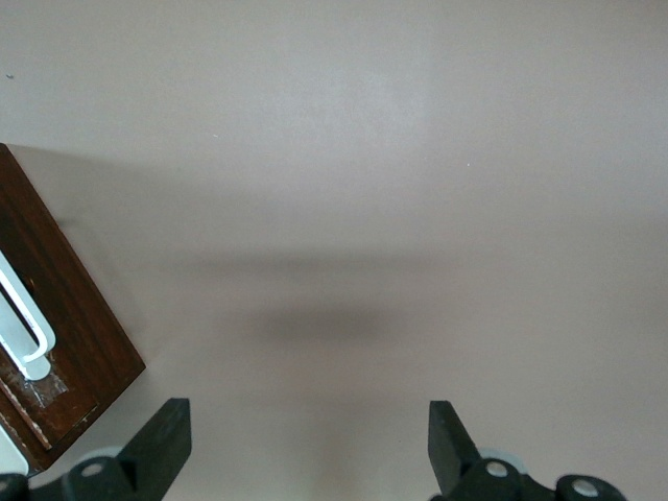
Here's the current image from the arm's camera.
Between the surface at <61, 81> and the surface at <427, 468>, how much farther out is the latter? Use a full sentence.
From the camera, the surface at <427, 468> is more distant than the surface at <61, 81> by 0.147 meters.
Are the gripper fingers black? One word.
Yes
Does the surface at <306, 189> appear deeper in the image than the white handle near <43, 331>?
Yes
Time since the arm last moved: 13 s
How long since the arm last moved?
The arm last moved 13 s ago.
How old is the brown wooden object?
The photo doesn't show how old it is, so I can't tell.
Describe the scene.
A dark brown wooden object with a pale, glossy handle-like fitting juts in from the left, and its surface looks worn near the lower corner. The rest of the view is a plain, light greyish surface with soft shadows. Two black gripper fingers reach in from the bottom edge.
